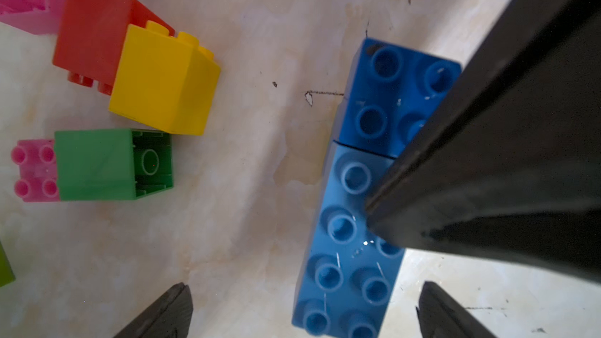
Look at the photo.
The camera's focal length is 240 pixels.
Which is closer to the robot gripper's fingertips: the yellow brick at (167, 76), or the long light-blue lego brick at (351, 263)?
long light-blue lego brick
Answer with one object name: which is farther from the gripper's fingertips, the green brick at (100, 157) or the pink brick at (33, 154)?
pink brick
